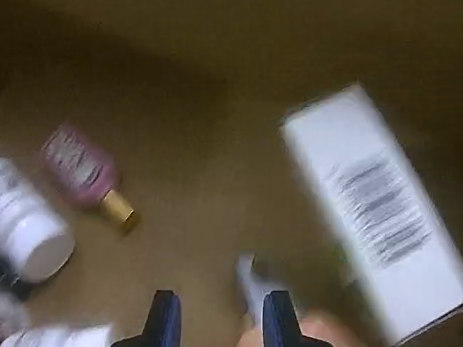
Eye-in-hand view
Does a leftward nudge carry the small pink bottle at x=87, y=175 toward the centre or away from the centre of the image?
1. toward the centre
2. away from the centre

2. away from the centre

In a list sorted by decreasing x-coordinate, would an object exactly at the image centre come before or after the small pink bottle at x=87, y=175?
1. before
2. after

1. before

